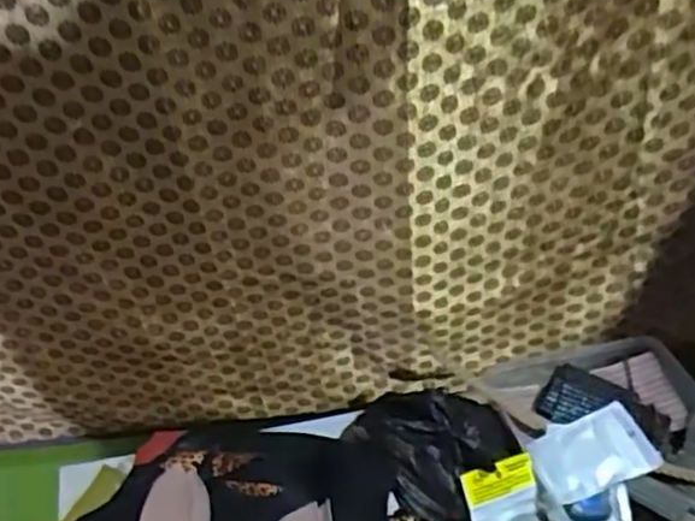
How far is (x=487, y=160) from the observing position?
0.64 m

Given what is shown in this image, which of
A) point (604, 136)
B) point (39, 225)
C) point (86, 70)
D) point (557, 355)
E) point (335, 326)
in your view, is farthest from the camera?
point (557, 355)

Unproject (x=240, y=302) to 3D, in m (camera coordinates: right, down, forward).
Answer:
(-0.107, 0.042, 0.715)

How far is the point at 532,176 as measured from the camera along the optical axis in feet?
2.18

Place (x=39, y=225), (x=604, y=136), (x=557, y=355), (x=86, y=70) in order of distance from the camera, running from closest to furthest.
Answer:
1. (x=86, y=70)
2. (x=39, y=225)
3. (x=604, y=136)
4. (x=557, y=355)

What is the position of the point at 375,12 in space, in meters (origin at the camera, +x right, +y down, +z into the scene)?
(0.017, -0.169, 0.521)

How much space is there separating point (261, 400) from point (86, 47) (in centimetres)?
47.2

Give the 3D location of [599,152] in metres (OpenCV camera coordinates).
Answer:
(0.208, -0.090, 0.666)

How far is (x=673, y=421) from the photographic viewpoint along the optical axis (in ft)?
2.56

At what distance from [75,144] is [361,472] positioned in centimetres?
40.4

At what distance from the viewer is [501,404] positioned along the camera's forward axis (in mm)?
792

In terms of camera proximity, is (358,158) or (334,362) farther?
(334,362)

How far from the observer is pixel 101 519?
2.186ft

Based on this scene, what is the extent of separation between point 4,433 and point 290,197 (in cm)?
50.0

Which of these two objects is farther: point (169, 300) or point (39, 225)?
point (169, 300)

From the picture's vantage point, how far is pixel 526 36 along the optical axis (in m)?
0.56

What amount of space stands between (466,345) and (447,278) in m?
0.13

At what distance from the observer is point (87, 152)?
0.56 meters

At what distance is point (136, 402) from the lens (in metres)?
0.80

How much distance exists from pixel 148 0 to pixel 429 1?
0.623ft

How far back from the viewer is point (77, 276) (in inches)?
25.49

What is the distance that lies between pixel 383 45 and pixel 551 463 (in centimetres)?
42.7

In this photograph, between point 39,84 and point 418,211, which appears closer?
point 39,84
